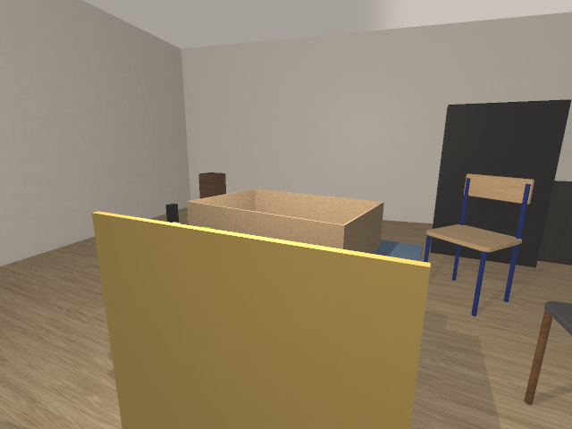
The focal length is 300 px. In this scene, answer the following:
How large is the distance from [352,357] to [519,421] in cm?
113.9

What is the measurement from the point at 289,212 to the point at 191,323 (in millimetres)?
701

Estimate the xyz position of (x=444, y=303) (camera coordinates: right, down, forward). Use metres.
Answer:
(1.087, 0.609, 2.048)

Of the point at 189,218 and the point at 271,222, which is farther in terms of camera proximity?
the point at 189,218

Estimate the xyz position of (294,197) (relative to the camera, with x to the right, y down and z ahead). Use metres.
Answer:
(0.037, -0.072, 1.299)

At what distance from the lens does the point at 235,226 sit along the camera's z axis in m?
0.98

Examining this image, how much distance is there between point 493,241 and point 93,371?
7.713 feet

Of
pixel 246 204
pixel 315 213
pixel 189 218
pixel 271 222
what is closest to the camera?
pixel 271 222

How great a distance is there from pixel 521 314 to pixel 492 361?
0.65 m

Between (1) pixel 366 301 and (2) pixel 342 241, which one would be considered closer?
(1) pixel 366 301

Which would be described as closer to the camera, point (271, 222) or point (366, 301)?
point (366, 301)

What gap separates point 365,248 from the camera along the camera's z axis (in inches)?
38.36

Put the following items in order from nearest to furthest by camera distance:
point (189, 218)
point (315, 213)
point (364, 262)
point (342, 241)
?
1. point (364, 262)
2. point (342, 241)
3. point (189, 218)
4. point (315, 213)

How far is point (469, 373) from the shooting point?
4.656 ft

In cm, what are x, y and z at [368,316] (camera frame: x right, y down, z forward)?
(14.6, 18.1, 52.9)

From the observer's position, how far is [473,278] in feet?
8.01

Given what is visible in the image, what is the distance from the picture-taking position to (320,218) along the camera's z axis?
1.25m

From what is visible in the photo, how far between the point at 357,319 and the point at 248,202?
0.92 meters

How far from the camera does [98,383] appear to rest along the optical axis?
52.61 inches

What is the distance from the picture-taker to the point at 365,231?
0.95m

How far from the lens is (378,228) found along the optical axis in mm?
1083

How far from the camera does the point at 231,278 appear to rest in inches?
25.55

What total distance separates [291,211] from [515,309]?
68.95 inches
